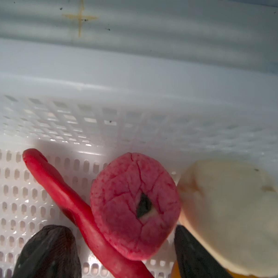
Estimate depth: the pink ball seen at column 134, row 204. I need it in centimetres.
approx. 9.5 centimetres
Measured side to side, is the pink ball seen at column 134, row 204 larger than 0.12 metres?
no
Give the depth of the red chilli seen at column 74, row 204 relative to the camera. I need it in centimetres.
approx. 12.7 centimetres
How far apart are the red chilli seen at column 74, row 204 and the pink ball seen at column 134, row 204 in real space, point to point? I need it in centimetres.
approx. 5.7 centimetres
